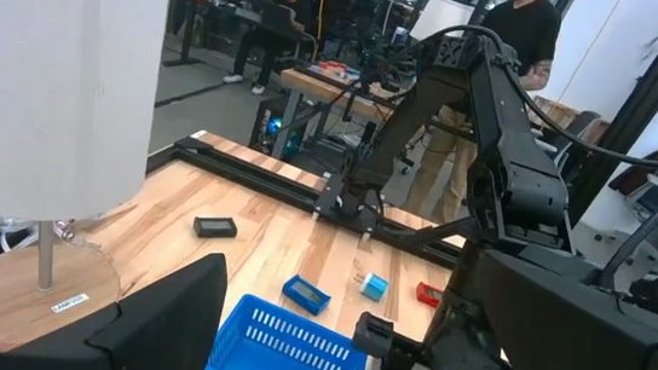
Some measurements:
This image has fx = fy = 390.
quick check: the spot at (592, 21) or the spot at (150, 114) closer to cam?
Closer: the spot at (150, 114)

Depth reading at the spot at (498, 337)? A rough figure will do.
Roughly 0.10 m from the viewpoint.

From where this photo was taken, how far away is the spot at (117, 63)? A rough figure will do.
Looks like 0.27 m.

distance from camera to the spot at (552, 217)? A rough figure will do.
I'd estimate 0.33 m.

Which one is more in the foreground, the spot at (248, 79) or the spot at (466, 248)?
The nearer one is the spot at (466, 248).

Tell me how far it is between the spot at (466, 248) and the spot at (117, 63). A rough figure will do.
Roughly 0.32 m in a straight line.

